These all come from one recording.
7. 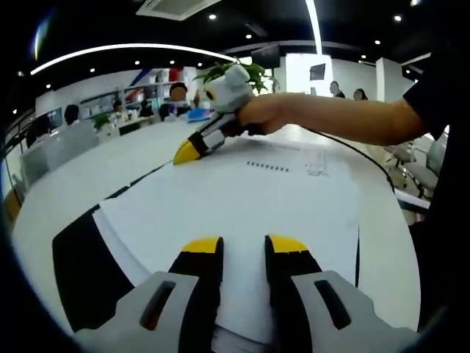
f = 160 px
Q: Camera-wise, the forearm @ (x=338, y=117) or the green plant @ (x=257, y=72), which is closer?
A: the forearm
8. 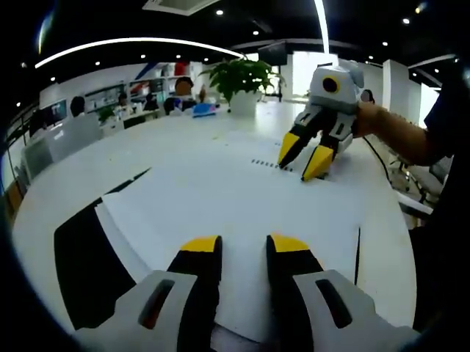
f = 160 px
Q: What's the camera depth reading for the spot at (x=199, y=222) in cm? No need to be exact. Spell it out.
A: fourteen centimetres
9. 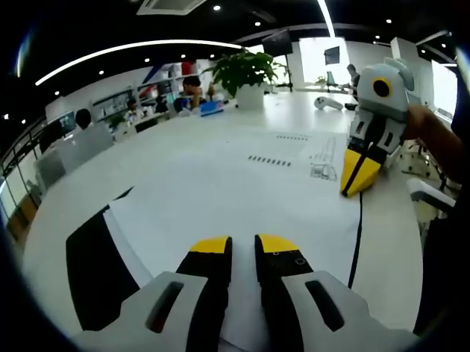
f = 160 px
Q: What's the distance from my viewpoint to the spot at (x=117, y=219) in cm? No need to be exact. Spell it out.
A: seventeen centimetres
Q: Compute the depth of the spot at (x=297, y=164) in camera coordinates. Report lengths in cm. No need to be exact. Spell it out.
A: twenty-one centimetres
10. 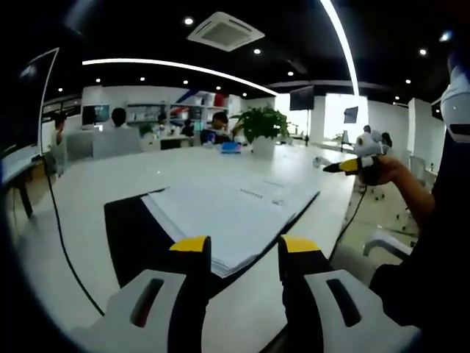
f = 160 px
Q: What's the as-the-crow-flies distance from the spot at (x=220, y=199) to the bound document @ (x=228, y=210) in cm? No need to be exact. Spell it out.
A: five centimetres
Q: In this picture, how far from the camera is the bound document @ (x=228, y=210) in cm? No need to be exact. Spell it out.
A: thirty-one centimetres
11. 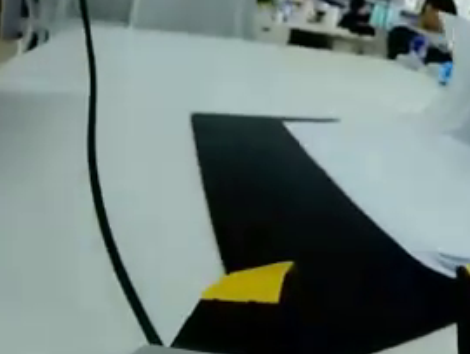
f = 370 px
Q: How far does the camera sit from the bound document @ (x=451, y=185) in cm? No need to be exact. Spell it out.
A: twenty-nine centimetres
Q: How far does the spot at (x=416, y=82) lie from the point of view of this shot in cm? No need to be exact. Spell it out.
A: eighty-two centimetres
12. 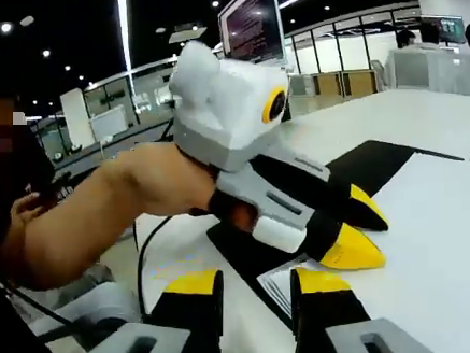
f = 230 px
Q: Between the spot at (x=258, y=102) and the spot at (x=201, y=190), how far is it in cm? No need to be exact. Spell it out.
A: seven centimetres
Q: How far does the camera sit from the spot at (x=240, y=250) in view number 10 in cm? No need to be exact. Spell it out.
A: nineteen centimetres
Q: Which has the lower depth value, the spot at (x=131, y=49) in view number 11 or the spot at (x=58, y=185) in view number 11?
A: the spot at (x=58, y=185) in view number 11
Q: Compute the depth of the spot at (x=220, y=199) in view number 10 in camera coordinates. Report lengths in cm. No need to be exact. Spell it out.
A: thirty-five centimetres
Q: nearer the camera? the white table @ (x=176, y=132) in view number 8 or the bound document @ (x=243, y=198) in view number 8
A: the bound document
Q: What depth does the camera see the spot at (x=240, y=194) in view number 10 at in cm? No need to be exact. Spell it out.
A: thirty-seven centimetres
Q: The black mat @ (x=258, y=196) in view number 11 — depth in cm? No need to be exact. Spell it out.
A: twenty-six centimetres
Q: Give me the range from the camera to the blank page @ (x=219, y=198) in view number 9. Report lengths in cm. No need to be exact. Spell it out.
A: eighteen centimetres
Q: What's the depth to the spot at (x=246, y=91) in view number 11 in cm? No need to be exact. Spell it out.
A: fifty-two centimetres
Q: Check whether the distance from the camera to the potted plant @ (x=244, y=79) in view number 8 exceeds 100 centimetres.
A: no
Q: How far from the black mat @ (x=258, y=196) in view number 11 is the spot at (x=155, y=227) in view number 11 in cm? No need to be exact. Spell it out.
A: eight centimetres
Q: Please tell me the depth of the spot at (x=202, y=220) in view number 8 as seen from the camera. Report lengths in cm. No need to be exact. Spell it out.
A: fourteen centimetres
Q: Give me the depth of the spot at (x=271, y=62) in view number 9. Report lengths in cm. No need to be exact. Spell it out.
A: fifty-six centimetres
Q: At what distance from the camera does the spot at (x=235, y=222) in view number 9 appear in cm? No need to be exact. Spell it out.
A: fourteen centimetres
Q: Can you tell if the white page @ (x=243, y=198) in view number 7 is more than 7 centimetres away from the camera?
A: yes
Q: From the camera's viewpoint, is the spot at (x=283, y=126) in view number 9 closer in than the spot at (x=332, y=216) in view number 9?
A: no
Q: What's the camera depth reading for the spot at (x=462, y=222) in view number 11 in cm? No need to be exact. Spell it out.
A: twenty-three centimetres
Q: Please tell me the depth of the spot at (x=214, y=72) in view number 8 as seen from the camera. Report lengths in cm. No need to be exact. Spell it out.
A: sixty-four centimetres
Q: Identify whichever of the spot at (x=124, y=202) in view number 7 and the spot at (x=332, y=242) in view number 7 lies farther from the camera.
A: the spot at (x=124, y=202) in view number 7
